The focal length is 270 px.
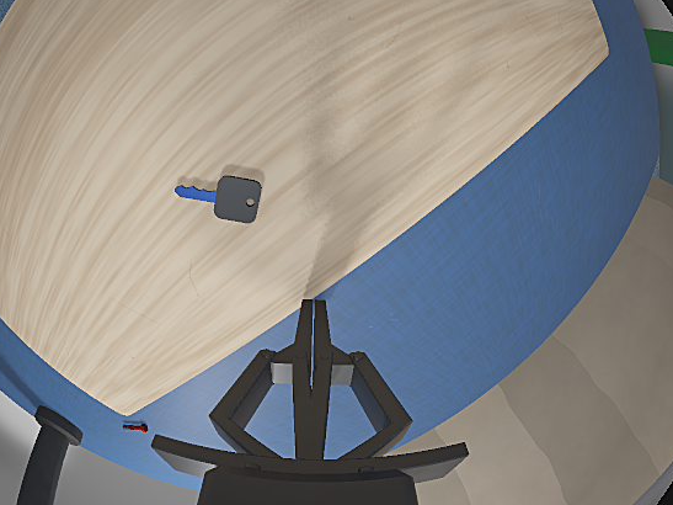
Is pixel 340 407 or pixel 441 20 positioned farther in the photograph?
pixel 340 407

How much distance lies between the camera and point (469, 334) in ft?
0.737

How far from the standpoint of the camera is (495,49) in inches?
4.24

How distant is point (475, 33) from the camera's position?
102 millimetres

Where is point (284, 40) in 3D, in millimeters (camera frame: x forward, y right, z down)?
(90, -21, -95)

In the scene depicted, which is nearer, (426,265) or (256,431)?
(426,265)

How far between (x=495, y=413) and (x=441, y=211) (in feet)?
1.377

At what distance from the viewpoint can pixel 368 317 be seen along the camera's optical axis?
17.9 centimetres

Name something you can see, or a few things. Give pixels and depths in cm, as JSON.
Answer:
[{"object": "key", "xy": [229, 197], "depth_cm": 11.6}]

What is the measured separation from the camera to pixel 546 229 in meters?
0.189

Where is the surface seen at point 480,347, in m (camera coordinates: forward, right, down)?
(0.245, 0.156, 0.102)

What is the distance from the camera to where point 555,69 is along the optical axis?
118 mm

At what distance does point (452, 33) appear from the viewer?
0.101 meters

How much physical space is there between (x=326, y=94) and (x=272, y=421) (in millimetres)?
278

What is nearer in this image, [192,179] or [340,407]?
[192,179]

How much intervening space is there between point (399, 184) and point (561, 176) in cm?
16.8

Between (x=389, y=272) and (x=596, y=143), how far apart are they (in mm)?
262

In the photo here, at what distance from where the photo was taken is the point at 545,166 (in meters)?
0.157
